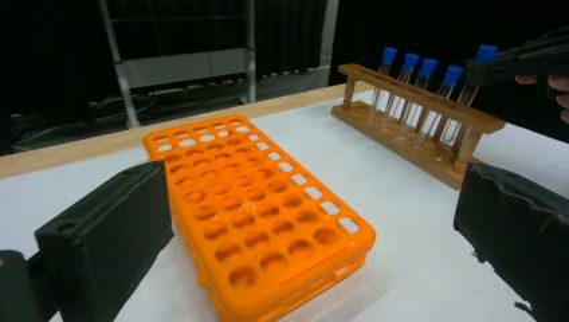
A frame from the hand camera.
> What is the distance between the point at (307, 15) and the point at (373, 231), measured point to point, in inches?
Just about 101.6 inches.
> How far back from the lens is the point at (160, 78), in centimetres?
It's roughly 165.2 centimetres from the lens.
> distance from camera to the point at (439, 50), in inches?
Estimated at 41.9 inches.
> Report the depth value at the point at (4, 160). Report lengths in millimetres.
It's about 387 millimetres away.
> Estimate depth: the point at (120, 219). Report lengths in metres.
0.065 metres or so.
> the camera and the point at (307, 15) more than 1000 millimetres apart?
Yes.
